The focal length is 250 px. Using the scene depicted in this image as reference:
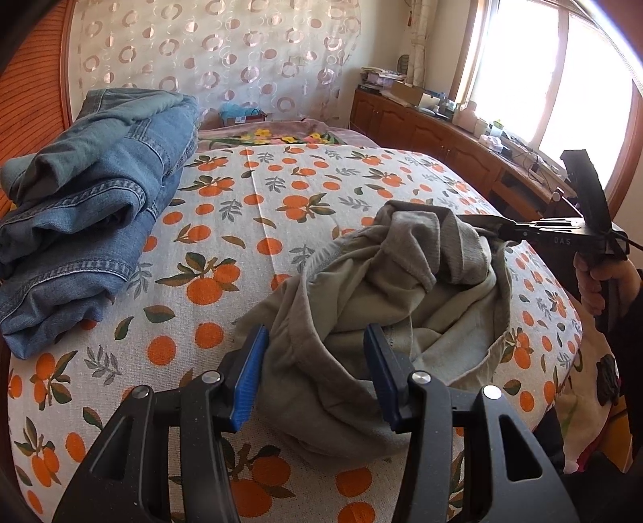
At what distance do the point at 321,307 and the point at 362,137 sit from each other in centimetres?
149.0

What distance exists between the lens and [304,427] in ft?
0.324

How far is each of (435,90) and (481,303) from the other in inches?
88.01

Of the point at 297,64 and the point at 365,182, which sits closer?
the point at 365,182

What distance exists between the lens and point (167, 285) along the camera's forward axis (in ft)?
0.534

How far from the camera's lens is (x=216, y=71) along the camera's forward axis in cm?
129.2

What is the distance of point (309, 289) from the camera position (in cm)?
12.8

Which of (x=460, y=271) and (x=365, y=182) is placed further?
(x=365, y=182)

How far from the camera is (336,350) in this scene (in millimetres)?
124

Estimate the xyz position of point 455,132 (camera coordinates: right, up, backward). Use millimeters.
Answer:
(860, 848, -1178)

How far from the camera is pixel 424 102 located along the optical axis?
1.366m

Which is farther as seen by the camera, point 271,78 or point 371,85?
point 371,85

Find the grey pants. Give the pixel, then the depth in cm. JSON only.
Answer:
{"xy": [386, 306], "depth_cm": 13.4}

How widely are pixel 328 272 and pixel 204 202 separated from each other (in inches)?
6.82

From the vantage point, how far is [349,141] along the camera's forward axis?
122.6cm

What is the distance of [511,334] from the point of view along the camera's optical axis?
18.0 cm

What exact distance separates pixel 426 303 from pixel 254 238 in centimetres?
14.7

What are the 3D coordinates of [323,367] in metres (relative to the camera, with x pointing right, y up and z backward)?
(0.003, -0.042, -0.102)
